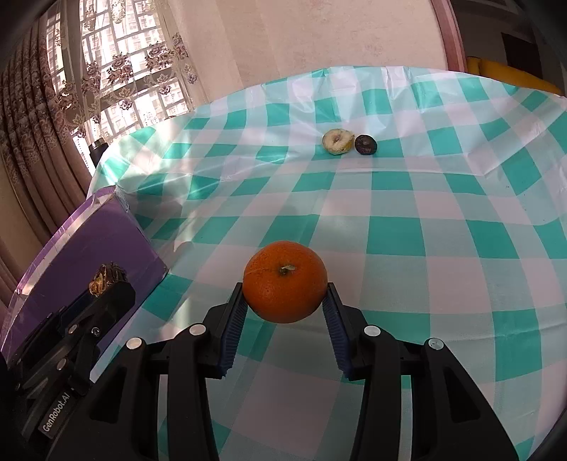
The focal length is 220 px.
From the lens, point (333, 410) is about 9.9 centimeters away.
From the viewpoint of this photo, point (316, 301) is 10.2 centimeters away.
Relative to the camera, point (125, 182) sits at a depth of 36.2 centimeters.
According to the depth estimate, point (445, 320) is 11.7 centimeters from the camera.
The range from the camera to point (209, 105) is 49.7 centimeters.
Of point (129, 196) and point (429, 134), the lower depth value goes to point (429, 134).
